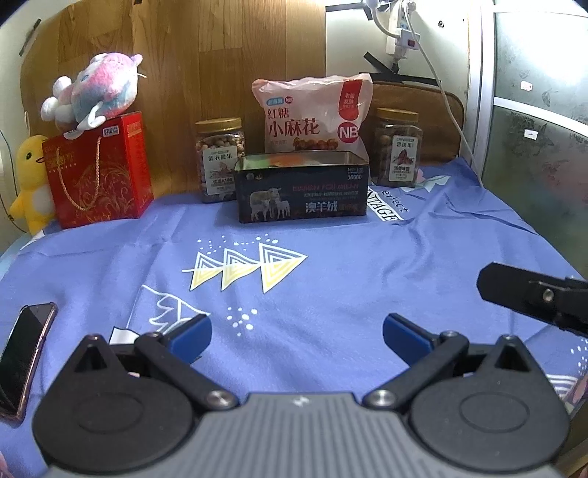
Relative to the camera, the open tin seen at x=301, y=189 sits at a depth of 0.38 m.
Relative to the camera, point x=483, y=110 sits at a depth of 0.51 m.
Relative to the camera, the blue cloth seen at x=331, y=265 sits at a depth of 0.30 m.
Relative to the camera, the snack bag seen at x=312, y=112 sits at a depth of 0.46 m.
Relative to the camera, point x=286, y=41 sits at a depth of 0.42 m.
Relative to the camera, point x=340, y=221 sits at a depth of 0.40 m.
